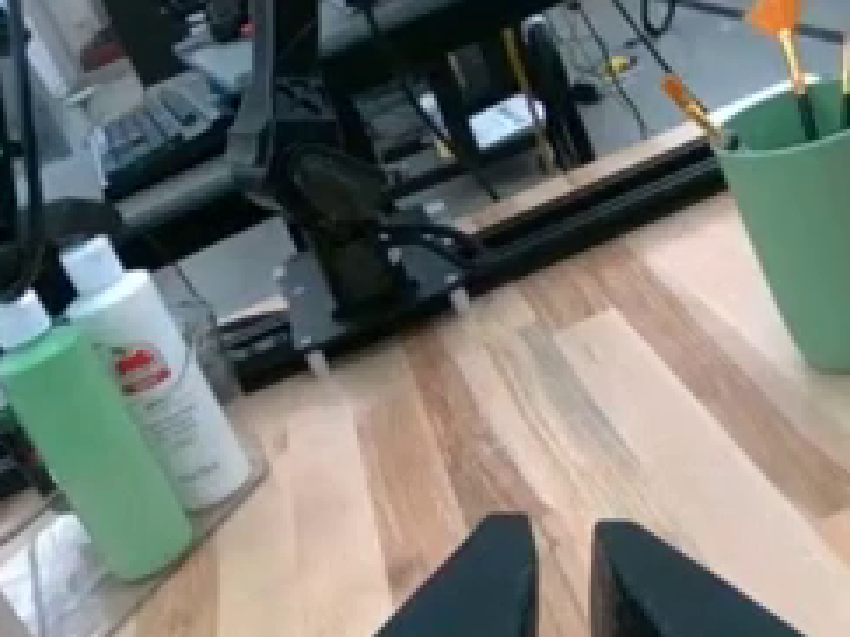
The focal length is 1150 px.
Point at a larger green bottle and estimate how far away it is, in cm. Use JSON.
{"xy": [64, 397], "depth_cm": 57.2}
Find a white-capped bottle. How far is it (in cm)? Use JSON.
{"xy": [120, 313], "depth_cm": 60.5}
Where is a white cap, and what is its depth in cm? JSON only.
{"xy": [19, 316], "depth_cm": 61.3}
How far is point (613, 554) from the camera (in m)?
0.10
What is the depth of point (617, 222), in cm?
81.0
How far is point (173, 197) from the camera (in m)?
1.09
